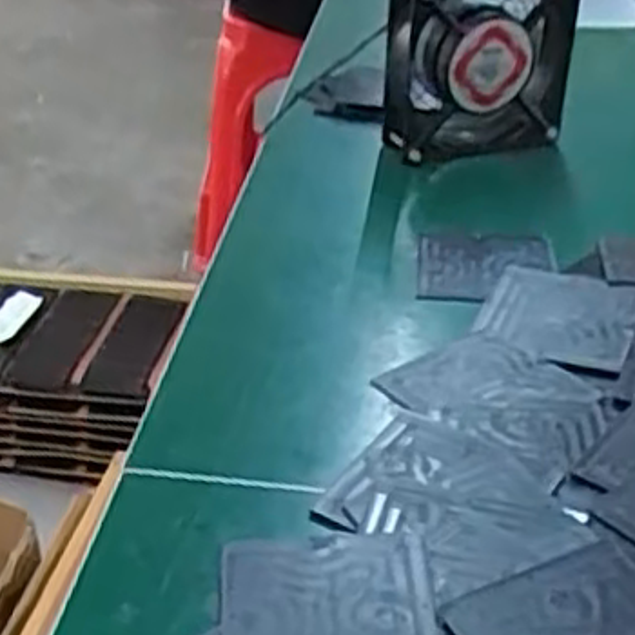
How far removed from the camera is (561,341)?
0.579 meters

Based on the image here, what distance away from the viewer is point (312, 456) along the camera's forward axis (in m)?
0.498

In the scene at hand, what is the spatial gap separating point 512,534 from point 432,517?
0.108 ft

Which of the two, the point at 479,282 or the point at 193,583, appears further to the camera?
the point at 479,282

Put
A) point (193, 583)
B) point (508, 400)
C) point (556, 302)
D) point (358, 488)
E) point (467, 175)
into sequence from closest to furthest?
point (193, 583) → point (358, 488) → point (508, 400) → point (556, 302) → point (467, 175)

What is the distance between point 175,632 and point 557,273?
13.11 inches

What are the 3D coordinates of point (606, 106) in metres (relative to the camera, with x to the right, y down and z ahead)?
(0.196, -0.142, 0.798)

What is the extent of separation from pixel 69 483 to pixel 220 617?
3.938 feet

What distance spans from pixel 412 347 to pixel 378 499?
0.132 m

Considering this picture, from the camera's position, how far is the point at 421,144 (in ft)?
2.668

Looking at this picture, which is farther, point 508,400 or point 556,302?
point 556,302

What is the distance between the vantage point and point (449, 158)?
0.803 m

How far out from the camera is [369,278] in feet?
2.122

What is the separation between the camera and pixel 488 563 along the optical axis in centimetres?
42.6

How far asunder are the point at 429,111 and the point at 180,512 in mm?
434

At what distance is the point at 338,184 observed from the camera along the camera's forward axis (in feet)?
2.591

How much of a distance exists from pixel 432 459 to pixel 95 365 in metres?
1.157

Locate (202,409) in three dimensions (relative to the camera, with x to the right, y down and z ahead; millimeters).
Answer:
(-57, 45, 542)

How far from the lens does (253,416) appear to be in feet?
1.765

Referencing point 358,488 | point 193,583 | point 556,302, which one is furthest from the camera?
point 556,302

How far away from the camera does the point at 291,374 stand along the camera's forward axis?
1.862ft

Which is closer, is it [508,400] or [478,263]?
[508,400]

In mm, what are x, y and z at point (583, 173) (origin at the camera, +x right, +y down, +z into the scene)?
(177, -95, 778)
